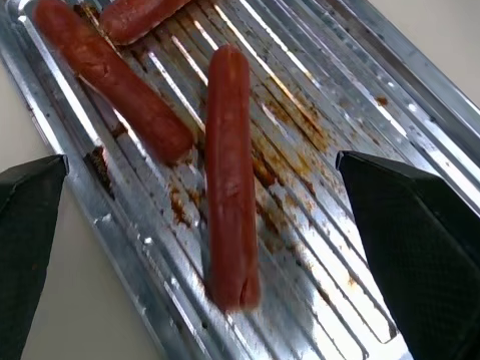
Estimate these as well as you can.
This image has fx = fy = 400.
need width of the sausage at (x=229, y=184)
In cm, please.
~1.6 cm
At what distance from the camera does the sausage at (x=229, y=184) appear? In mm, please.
~136 mm
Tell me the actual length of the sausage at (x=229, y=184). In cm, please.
~9.8 cm
